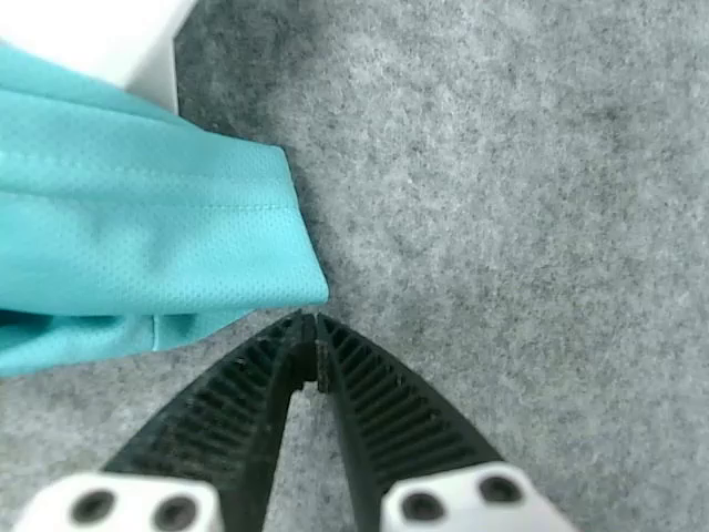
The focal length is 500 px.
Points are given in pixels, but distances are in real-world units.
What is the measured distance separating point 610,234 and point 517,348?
0.143ft

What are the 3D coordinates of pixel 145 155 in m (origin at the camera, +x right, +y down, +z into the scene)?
(-0.041, -0.021, 0.101)

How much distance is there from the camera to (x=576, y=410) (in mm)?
146

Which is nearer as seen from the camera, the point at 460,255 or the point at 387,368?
the point at 387,368

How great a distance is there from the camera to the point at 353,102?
0.465 ft

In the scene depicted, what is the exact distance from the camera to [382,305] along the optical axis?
141 millimetres

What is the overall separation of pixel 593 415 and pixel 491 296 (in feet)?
0.150

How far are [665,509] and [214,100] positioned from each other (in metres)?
0.176

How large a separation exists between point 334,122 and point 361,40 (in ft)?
0.081

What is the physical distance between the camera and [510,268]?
145 millimetres

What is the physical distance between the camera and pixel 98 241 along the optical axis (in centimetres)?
9.6

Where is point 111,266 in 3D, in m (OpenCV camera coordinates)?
(-0.045, 0.001, 0.097)

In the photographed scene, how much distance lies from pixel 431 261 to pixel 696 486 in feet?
0.344

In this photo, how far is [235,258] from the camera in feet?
0.372

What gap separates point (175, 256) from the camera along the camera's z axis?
10.6 centimetres

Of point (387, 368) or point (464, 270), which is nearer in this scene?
point (387, 368)

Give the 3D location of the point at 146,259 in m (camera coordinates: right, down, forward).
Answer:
(-0.040, 0.000, 0.101)

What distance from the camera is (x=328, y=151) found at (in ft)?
0.462

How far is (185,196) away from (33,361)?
4.5cm

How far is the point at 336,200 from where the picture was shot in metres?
0.140

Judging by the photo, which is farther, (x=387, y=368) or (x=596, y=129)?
(x=596, y=129)
